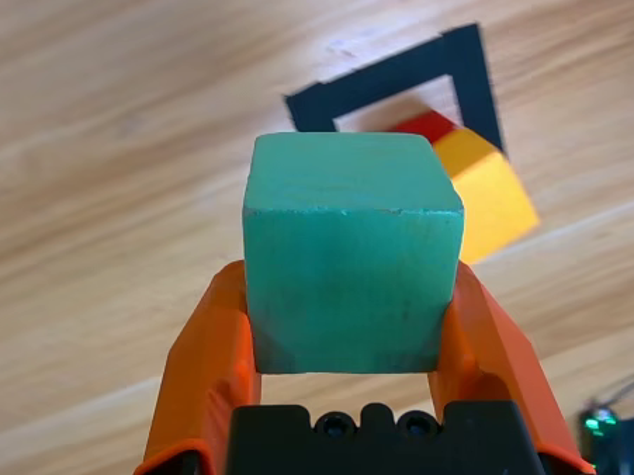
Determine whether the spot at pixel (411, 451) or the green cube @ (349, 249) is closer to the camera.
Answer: Should be the spot at pixel (411, 451).
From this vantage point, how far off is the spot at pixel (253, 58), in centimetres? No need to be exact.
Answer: Somewhere near 27 cm.
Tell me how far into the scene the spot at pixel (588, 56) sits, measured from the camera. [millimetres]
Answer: 287 mm, roughly.
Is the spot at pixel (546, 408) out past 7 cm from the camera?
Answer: yes
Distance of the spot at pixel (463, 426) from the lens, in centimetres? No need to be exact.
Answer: Close to 8 cm.
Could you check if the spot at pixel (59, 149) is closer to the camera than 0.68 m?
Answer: yes
